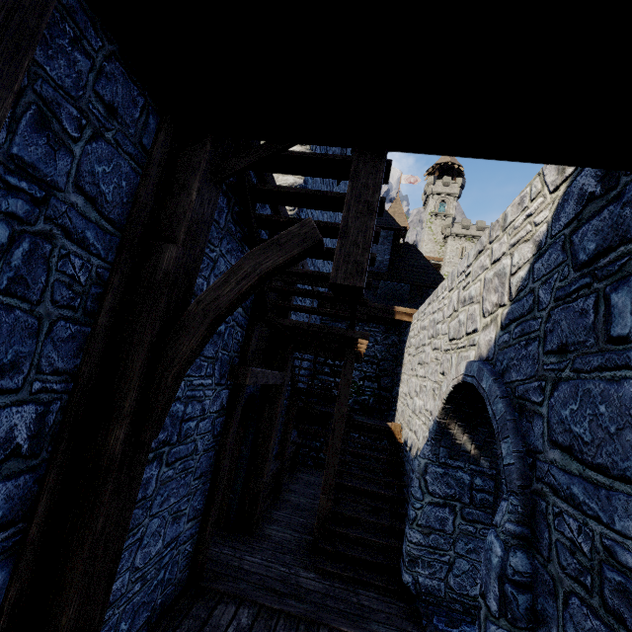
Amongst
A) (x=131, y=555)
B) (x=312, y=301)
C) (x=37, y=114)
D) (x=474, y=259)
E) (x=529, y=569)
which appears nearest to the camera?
(x=37, y=114)

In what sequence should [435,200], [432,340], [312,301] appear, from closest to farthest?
1. [432,340]
2. [312,301]
3. [435,200]

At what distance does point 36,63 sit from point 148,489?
3432 millimetres

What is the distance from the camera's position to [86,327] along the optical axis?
206 cm

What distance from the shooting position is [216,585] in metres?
4.56

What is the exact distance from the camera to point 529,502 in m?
2.66

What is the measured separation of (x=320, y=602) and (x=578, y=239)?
19.1 feet

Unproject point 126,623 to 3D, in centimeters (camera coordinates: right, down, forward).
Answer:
(-192, 313, 321)

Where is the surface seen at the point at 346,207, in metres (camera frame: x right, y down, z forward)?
(0.22, -0.79, 2.31)

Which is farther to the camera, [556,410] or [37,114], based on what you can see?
[556,410]

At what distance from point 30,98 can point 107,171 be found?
506 mm

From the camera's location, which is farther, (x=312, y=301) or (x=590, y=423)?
(x=312, y=301)

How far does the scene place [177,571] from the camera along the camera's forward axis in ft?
13.6

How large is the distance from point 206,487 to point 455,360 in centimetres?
438

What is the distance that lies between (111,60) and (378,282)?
52.3 ft

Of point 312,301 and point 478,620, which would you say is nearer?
point 478,620

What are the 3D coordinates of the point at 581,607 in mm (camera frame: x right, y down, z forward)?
(1649, 1815, 1966)

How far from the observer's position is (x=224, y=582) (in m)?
4.82

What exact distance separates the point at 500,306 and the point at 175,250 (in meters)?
3.69

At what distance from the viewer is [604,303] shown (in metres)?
2.19

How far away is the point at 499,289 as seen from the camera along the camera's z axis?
4.03 metres

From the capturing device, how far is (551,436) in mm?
2521

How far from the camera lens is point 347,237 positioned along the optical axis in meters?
2.26
